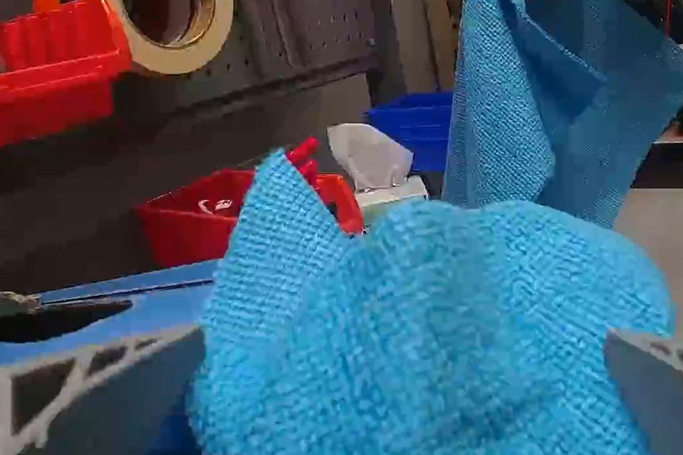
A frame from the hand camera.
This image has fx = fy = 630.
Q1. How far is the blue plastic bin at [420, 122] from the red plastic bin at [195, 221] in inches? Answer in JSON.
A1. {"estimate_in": 13.3}

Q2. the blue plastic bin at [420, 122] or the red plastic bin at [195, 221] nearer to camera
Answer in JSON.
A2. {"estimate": "red plastic bin"}

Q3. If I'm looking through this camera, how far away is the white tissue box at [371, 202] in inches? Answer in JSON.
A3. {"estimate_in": 27.6}

